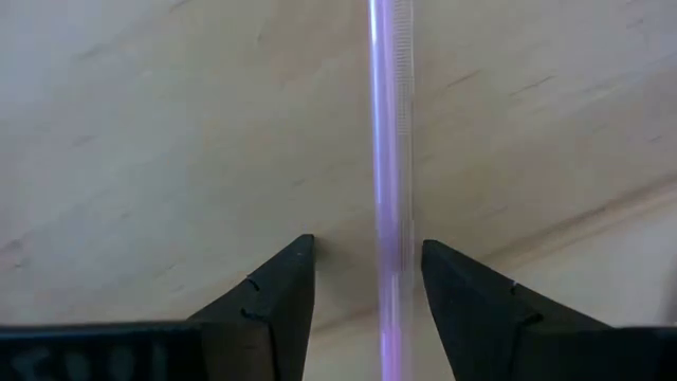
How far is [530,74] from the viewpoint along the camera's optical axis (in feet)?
0.285

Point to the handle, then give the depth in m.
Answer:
(387,180), 0.098 m

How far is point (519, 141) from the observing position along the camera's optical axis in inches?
3.63

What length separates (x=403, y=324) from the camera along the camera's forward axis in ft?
0.368

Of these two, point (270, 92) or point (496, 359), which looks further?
point (270, 92)

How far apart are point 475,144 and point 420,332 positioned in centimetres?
6.4

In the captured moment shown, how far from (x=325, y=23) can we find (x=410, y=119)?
1.29 inches

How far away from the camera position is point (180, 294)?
0.374ft

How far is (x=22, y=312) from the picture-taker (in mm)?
120

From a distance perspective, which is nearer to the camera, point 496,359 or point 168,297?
point 496,359

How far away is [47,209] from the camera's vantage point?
4.22 inches

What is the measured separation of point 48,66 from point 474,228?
0.422 ft

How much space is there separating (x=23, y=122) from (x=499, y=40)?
13.4cm

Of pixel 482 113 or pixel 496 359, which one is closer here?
pixel 496 359

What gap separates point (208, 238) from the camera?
107mm

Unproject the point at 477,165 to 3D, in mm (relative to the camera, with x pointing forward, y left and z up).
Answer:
(95, -38, 8)

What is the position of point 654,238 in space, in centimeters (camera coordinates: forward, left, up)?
(9.8, -9.1, -1.3)

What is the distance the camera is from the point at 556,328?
0.055 meters
